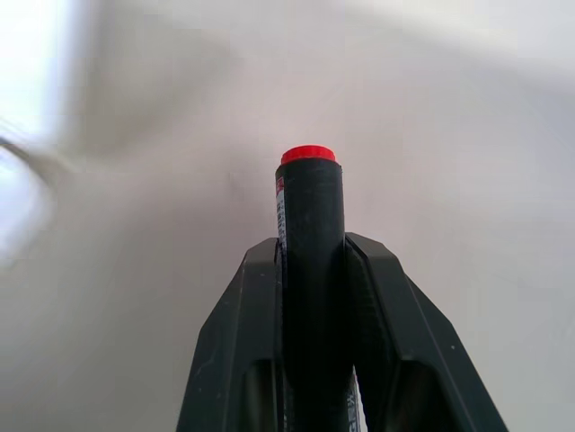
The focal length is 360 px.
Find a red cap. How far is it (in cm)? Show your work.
Position in the image: (304, 152)
Opposite edges: (283, 155), (334, 152)
Apparent size = sqrt((334 - 283)^2 + (155 - 152)^2) = 51 px
True size: about 1.4 cm
Depth = focal length * true size / apparent size = 360 * 1.4 / 51 = 9.9 cm
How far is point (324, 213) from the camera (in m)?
0.085
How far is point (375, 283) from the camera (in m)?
0.067
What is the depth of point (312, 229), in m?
0.084
